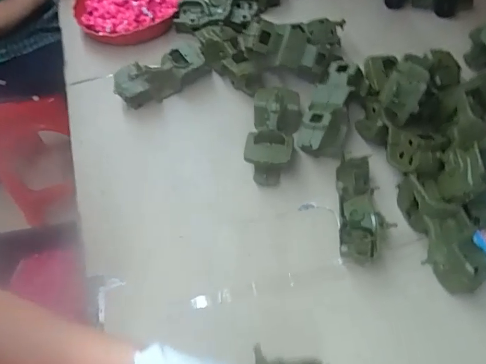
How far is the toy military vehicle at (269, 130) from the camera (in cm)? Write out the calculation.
Edges: (282, 87), (263, 186)
Physical span ≈ 17.4 cm
Span in pixels = sqrt((282 - 263)^2 + (186 - 87)^2) = 101 px
Focal length ≈ 410 px
Depth = focal length * physical span / span in pixels = 410 * 17.4 / 101 = 70.6 cm
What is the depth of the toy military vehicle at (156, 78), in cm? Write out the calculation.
Edges: (117, 95), (204, 56)
Physical span ≈ 18.8 cm
Span in pixels = sqrt((204 - 117)^2 + (95 - 56)^2) = 95 px
Depth = focal length * physical span / span in pixels = 410 * 18.8 / 95 = 81.1 cm
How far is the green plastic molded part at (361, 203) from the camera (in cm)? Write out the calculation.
Edges: (360, 156), (366, 263)
Physical span ≈ 16.6 cm
Span in pixels = sqrt((366 - 360)^2 + (263 - 156)^2) = 107 px
Depth = focal length * physical span / span in pixels = 410 * 16.6 / 107 = 63.6 cm
